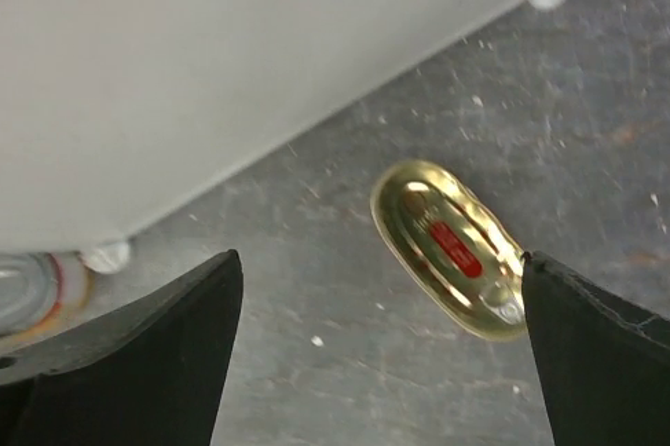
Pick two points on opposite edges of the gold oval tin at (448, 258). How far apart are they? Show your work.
Real span ≈ 7.1 cm
Opposite edges: (420, 285), (493, 216)
Apparent span = √((493 - 420)² + (285 - 216)²) = 100 px
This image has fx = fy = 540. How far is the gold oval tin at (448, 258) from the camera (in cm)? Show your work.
Distance = focal length · real span / apparent span = 540 · 7.1 / 100 = 38.3 cm
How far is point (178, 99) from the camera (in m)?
0.24
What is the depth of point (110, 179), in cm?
28.6
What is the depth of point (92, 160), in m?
0.25
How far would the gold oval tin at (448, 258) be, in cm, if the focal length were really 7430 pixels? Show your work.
Distance = focal length · real span / apparent span = 7430 · 7.1 / 100 = 527.5 cm
